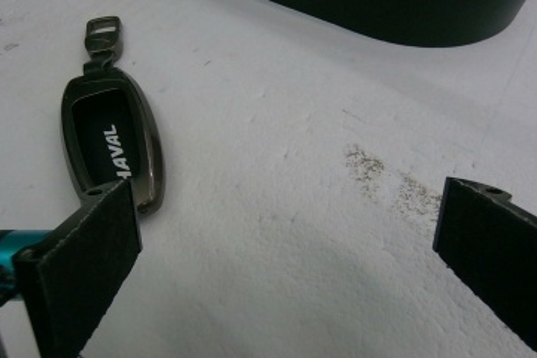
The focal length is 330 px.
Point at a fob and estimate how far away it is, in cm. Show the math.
Pixel: (112, 146)
Endpoints: (61, 126), (151, 111)
Size in pixels = √((151 - 61)² + (126 - 111)²) = 91 px
True size ≈ 4.0 cm
Depth = focal length × true size / size in pixels = 330 × 4.0 / 91 = 14.5 cm
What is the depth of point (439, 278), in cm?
12.1
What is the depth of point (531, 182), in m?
0.144
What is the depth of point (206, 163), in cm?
15.2
